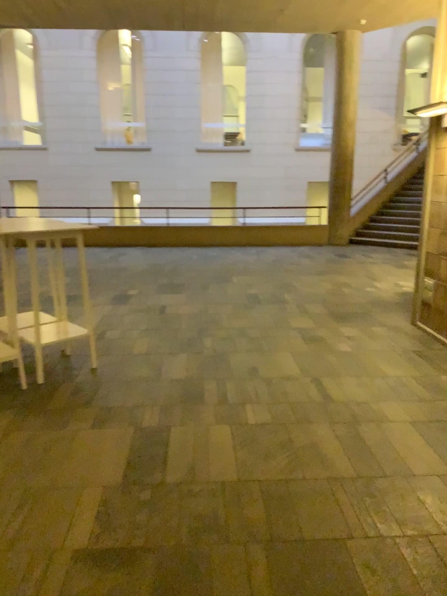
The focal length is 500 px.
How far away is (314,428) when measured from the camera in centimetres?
315

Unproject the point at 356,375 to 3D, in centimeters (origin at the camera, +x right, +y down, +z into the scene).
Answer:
(107, 67, 400)

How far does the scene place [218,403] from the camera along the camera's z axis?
3.51 metres

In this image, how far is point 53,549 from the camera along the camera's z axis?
83.0 inches

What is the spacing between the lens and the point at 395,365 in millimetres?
4207

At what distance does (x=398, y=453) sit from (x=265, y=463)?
2.54 ft

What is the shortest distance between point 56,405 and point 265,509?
5.78 ft

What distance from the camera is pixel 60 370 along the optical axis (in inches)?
160

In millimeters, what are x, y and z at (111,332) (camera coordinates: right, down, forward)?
(-1108, 415, 4980)

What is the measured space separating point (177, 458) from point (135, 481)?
11.9 inches

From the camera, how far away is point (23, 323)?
4.09m

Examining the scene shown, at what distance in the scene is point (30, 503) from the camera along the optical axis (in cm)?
242

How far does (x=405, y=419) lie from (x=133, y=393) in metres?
1.89

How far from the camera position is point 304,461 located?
279 cm

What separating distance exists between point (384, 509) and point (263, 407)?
1.20 metres

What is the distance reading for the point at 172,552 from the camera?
2105 millimetres

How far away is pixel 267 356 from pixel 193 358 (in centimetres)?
66

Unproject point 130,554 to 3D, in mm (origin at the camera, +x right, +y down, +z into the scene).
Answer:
(-386, 1101, 2088)
